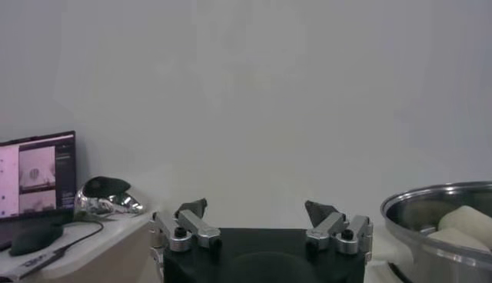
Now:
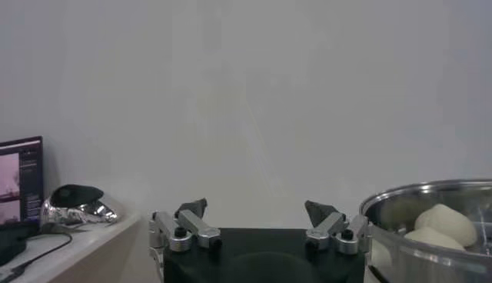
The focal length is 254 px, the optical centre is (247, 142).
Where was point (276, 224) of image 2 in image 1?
[295, 220]
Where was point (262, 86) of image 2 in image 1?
[283, 84]
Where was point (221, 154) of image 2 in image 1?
[242, 151]
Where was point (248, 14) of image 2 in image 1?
[271, 13]
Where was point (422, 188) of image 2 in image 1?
[446, 189]
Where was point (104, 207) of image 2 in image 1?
[130, 198]
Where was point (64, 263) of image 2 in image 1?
[97, 248]
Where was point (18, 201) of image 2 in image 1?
[54, 191]
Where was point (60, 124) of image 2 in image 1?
[91, 120]
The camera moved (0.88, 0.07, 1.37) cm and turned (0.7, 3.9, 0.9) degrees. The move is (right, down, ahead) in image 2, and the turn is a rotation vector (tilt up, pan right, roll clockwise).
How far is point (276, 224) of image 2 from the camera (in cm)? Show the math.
Same point in image 1: (295, 220)
Lens distortion: small
Without the rotation = (295, 220) rotated by (-0.7, -3.9, -0.9) degrees = (279, 222)
Shift in x = 279 - 276 = 3 px, too small to triangulate
Estimated depth ~ 67.1 cm
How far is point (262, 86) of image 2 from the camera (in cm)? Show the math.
Same point in image 1: (283, 84)
Lens distortion: small
Without the rotation = (283, 84) rotated by (-0.7, -3.9, -0.9) degrees = (265, 87)
Shift in x = 265 - 262 = 3 px, too small to triangulate
Estimated depth ~ 66.2 cm
